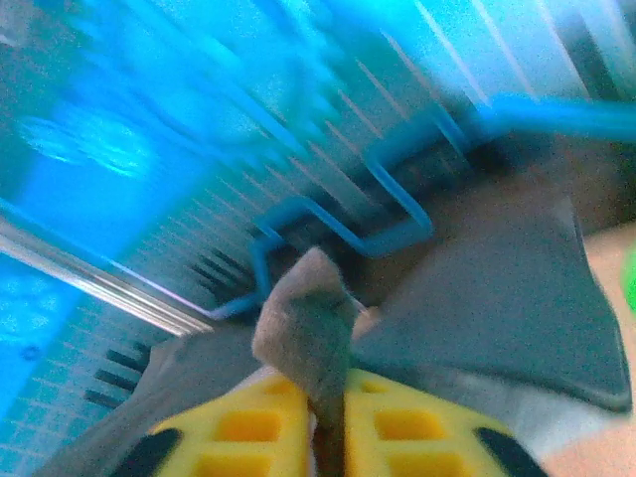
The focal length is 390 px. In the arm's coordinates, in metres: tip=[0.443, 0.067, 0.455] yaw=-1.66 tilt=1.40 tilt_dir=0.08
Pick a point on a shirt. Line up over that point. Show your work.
Shirt: at (313, 328)
Going straight down, the gripper lands at: (325, 386)
Offset right in the image ≈ 0.013 m (measured in the arm's xy plane; from this camera angle, the point appears left of the landing spot)
Offset up in the image ≈ 0.000 m
Image right, in the arm's axes = (cos(yaw), sin(yaw)) = (cos(-1.66), sin(-1.66)) = (-0.089, -0.996)
Image up, in the arm's axes = (-sin(yaw), cos(yaw)) = (0.996, -0.089)
Move = offset right × image right + offset up × image up = 0.013 × (-0.089, -0.996) + 0.000 × (0.996, -0.089) = (-0.001, -0.013) m
New position = tip + move = (0.443, 0.067) + (-0.001, -0.013) = (0.442, 0.054) m
Distance to move = √((-0.001)² + (-0.013)²) = 0.013 m
Lined up before moving (within 0.02 m)? 0.013 < 0.02, so yes
